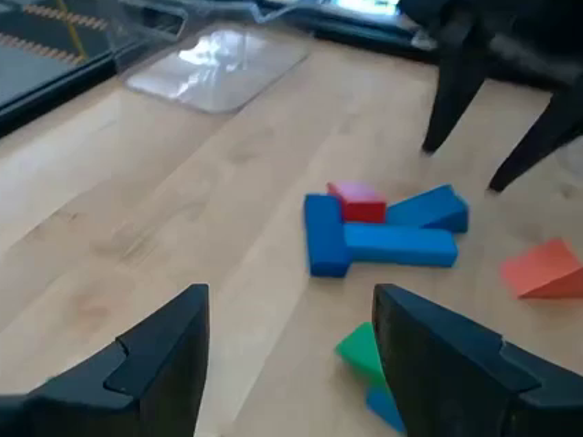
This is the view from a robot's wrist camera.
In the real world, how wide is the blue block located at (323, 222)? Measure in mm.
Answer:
26 millimeters
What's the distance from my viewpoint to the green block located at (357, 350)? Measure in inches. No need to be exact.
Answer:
9 inches
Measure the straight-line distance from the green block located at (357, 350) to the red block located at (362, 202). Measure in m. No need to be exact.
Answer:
0.12 meters
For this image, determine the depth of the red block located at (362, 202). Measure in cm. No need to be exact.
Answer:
32 centimeters
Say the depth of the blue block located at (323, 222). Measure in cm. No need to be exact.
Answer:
31 centimeters
